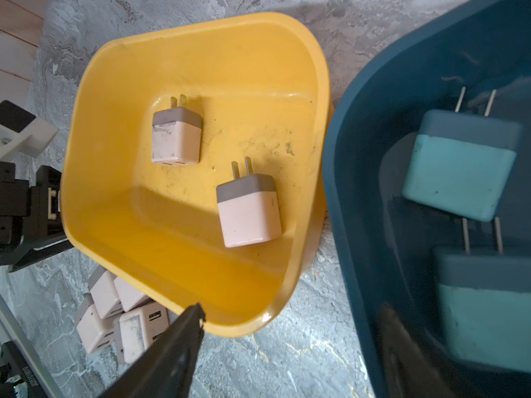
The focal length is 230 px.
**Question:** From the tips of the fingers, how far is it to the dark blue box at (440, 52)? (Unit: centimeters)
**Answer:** Roughly 12.4 cm.

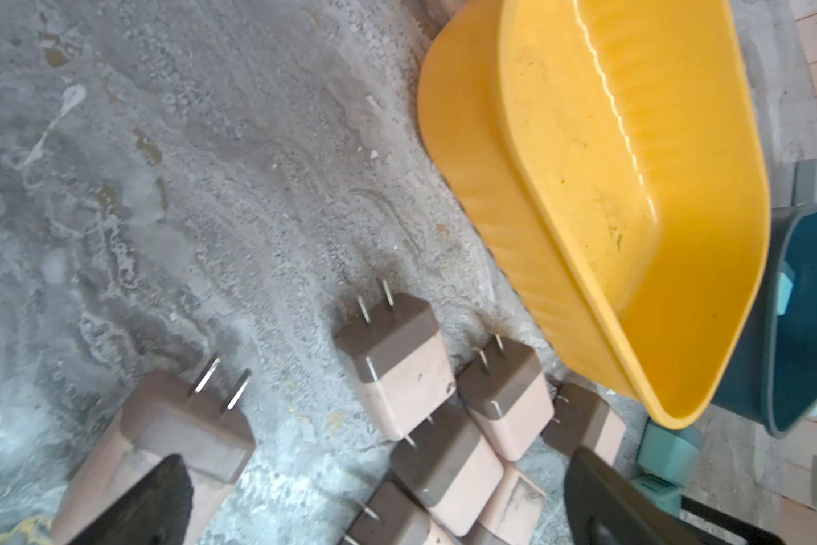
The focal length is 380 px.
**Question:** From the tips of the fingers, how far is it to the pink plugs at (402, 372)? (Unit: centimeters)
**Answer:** Roughly 6.1 cm.

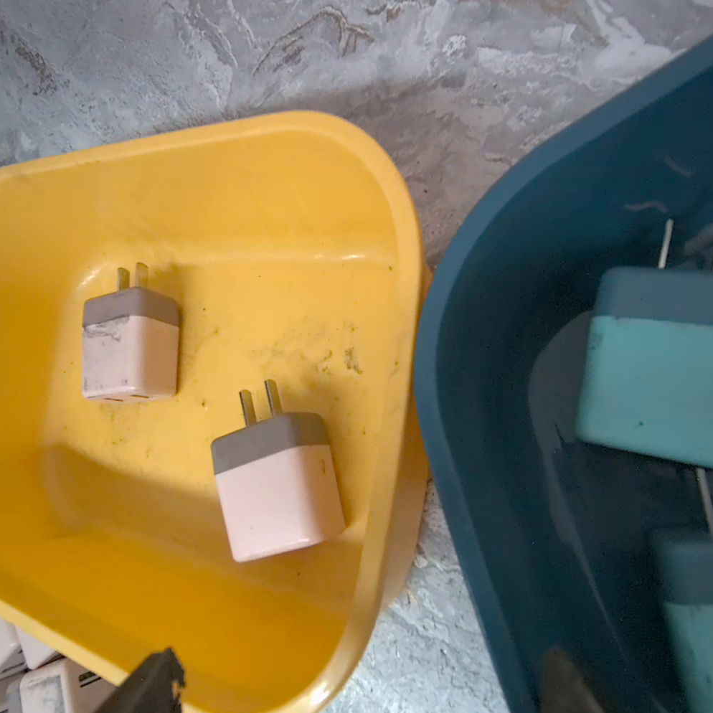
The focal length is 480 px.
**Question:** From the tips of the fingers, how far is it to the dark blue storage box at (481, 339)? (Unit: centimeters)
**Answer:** Roughly 8.6 cm.

